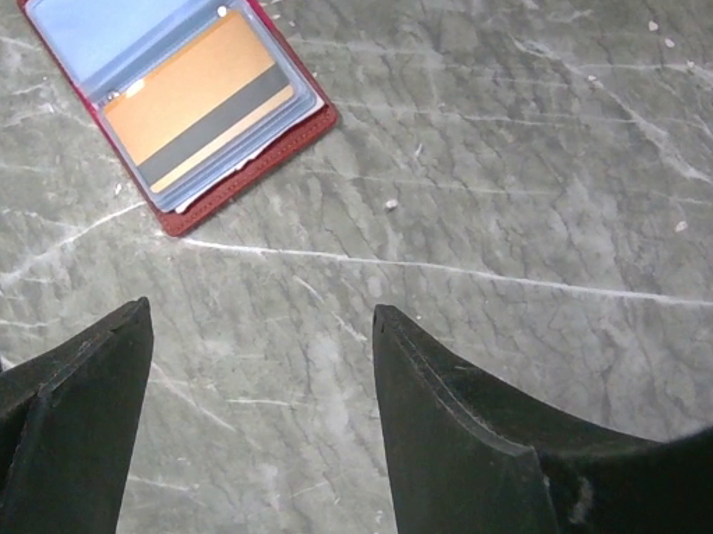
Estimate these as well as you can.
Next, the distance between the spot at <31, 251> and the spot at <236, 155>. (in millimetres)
Roughly 126 mm.
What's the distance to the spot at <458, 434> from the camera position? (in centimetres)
7.8 cm, roughly.
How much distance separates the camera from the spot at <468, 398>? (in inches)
I'd estimate 3.5 in.
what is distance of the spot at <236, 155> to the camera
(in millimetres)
Close to 289 mm.
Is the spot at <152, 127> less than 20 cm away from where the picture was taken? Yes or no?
No.
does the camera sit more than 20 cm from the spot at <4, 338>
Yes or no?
Yes.
